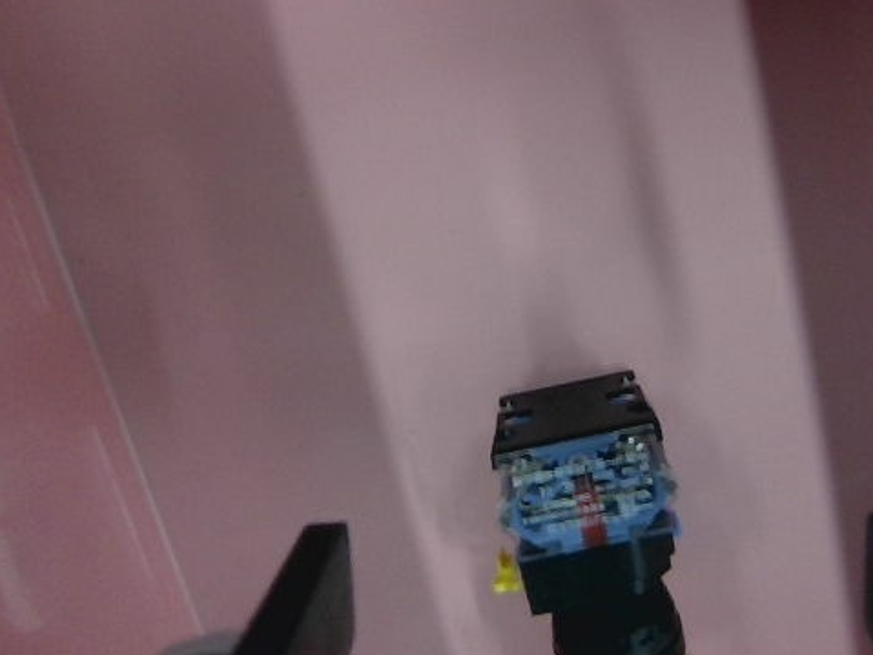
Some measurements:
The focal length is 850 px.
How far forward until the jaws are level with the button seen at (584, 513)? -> 0.7 centimetres.
